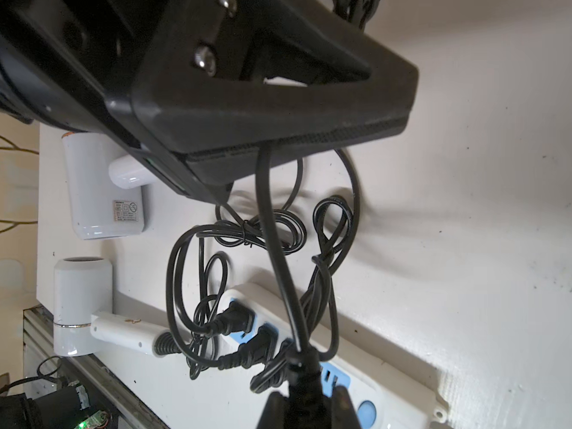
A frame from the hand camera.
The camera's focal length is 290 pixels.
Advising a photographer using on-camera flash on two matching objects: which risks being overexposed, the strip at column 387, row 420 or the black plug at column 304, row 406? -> The black plug.
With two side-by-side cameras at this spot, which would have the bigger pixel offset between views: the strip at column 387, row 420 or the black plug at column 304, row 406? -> The black plug.
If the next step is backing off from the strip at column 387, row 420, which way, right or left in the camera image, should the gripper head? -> Left.
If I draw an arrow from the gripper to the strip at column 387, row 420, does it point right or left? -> Right.
